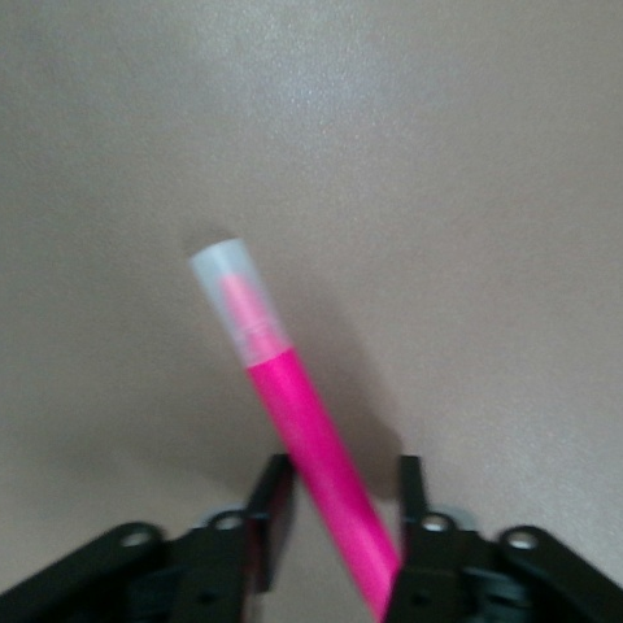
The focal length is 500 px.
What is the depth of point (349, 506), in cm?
14.7
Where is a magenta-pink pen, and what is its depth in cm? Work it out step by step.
Location: (226, 271)
Opposite edges: (282, 439), (327, 416)
Apparent size = sqrt((327 - 282)**2 + (439 - 416)**2) = 51 px
Real size ~ 1.5 cm
Depth = focal length * real size / apparent size = 500 * 1.5 / 51 = 14.7 cm
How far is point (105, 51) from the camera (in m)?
0.145
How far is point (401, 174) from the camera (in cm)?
15.7
